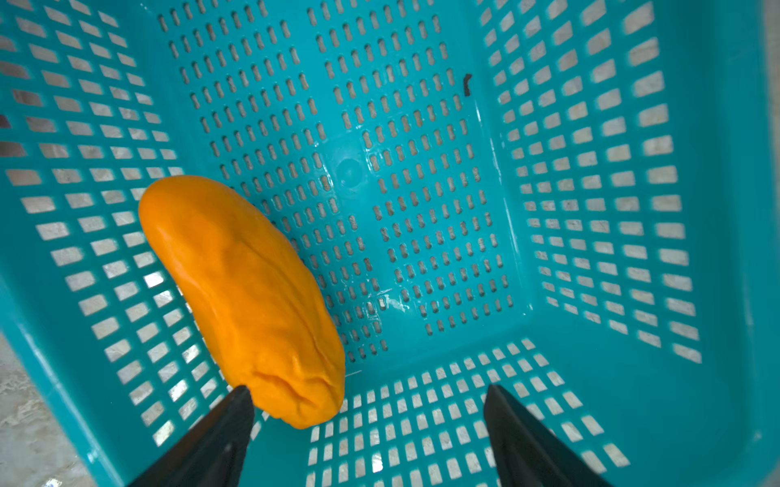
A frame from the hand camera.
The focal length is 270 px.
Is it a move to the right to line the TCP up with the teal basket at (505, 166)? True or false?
true
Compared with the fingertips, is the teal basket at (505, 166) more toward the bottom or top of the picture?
The teal basket at (505, 166) is closer to the top edge than the fingertips.
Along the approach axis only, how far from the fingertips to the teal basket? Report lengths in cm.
Approximately 12.3 cm.
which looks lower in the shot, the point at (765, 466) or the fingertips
The point at (765, 466) is lower in the shot.
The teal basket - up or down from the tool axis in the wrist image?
Shift up, then it points at the teal basket.
